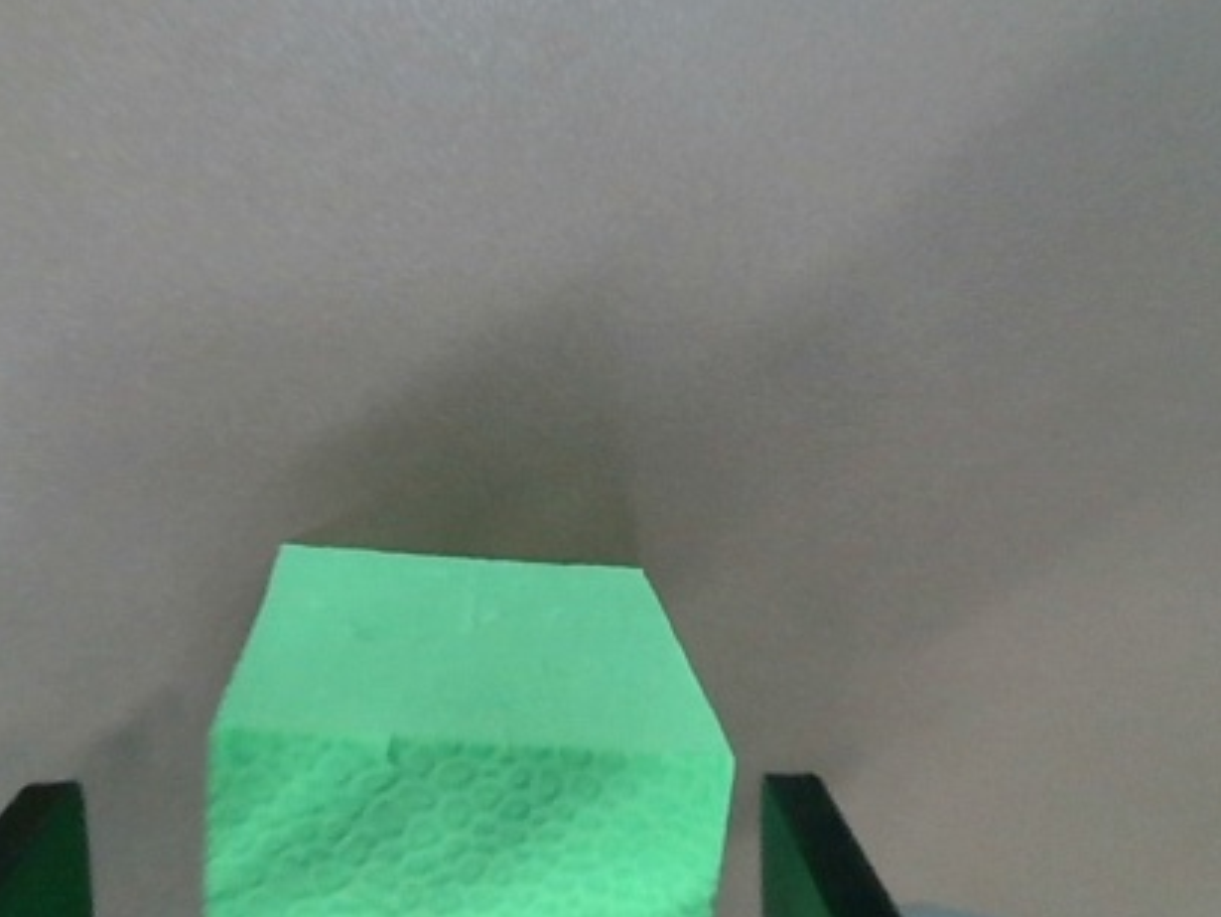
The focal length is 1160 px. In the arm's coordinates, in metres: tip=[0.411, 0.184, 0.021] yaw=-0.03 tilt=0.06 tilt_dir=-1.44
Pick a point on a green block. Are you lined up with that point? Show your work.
Green block: at (472, 763)
Where the gripper would land: (425, 798)
Error right in the picture ~ 0.007 m
Error up in the picture ~ 0.022 m
Picture right, in the arm's axes = (cos(yaw), sin(yaw)) = (cos(-0.03), sin(-0.03)) = (1.000, -0.030)
Picture up, in the arm's axes = (-sin(yaw), cos(yaw)) = (0.030, 1.000)
Move = error right * picture right + error up * picture up = 0.007 * (1.000, -0.030) + 0.022 * (0.030, 1.000) = (0.008, 0.022) m
Goal = tip + move = (0.411, 0.184) + (0.008, 0.022) = (0.419, 0.206) m
Distance to move = sqrt(0.008**2 + 0.022**2) = 0.023 m
Lined up (within 0.02 m)? 0.023 >= 0.02, so no
